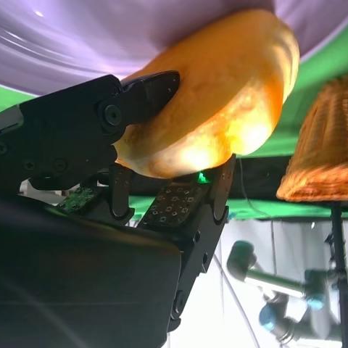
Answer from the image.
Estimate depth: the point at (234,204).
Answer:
801 mm.
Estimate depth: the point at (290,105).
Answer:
255 mm.
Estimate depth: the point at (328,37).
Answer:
141 mm.
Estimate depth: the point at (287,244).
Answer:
1701 mm.
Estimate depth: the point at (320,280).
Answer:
1249 mm.
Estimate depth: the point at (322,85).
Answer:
220 mm.
